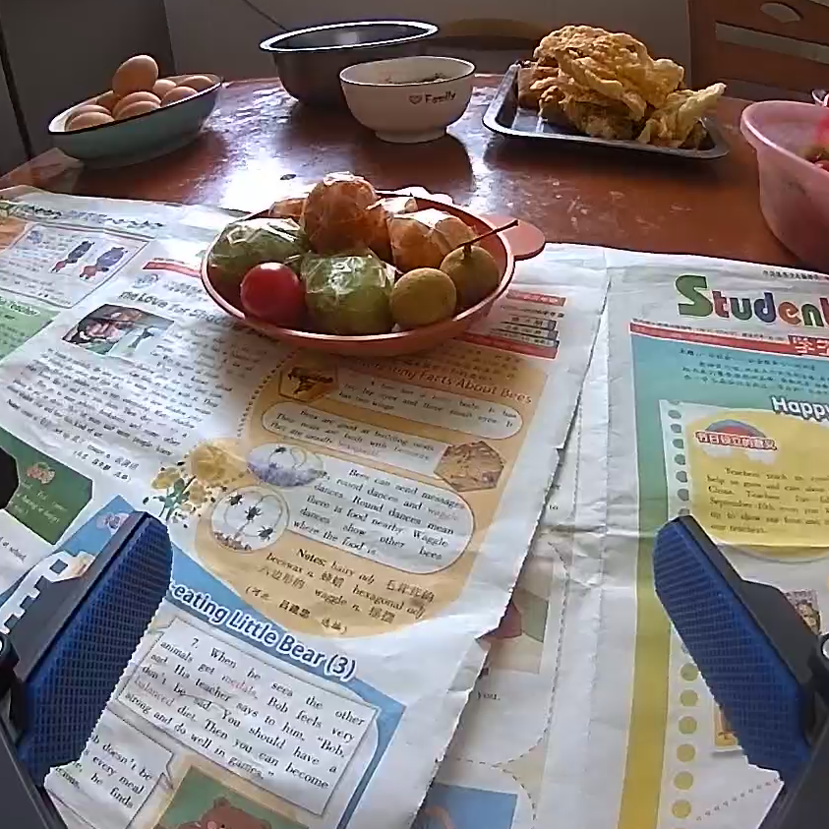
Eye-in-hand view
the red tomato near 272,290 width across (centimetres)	2.8
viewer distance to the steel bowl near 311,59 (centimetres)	52.8
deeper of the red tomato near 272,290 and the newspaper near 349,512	red tomato
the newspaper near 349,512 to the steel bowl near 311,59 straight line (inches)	18.8
